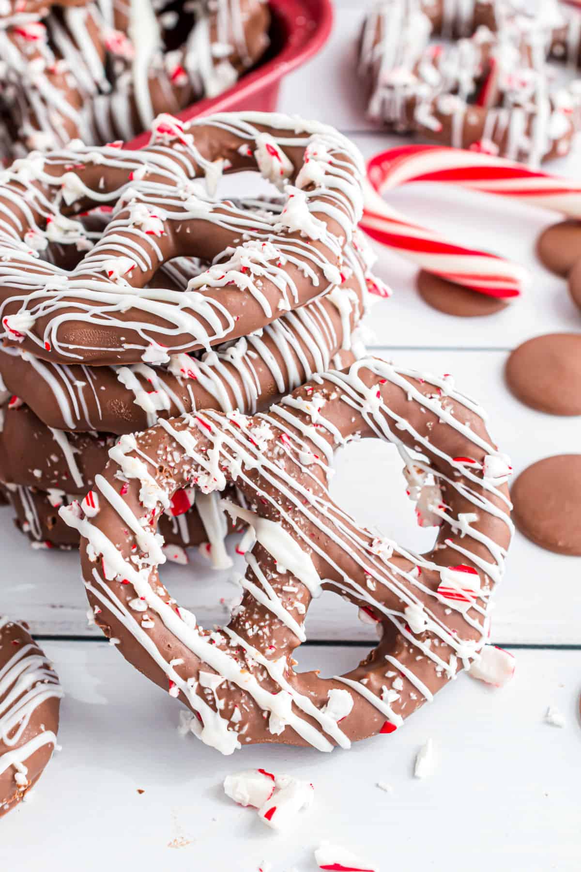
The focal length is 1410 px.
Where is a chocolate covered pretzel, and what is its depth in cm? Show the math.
Location: (304, 556)
Opposite edges: (102, 626), (502, 487)
Apparent size = √((502 − 102)² + (626 − 487)²) = 423 px
Real size ≈ 7.1 cm
Depth = focal length × real size ÷ apparent size = 1410 × 7.1 ÷ 423 = 23.7 cm
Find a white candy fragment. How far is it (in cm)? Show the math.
Location: (270, 794)
Opposite edges: (224, 782), (309, 805)
Apparent size = √((309 − 224)² + (805 − 782)²) = 88 px
Real size ≈ 1.5 cm
Depth = focal length × real size ÷ apparent size = 1410 × 1.5 ÷ 88 = 24.0 cm
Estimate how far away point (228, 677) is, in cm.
22.7
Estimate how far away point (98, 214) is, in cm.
26.7
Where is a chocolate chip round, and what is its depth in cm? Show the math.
Location: (455, 297)
Opposite edges: (416, 283), (505, 308)
Apparent size = √((505 − 416)² + (308 − 283)²) = 92 px
Real size ≈ 2.1 cm
Depth = focal length × real size ÷ apparent size = 1410 × 2.1 ÷ 92 = 32.2 cm
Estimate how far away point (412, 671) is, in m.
0.234
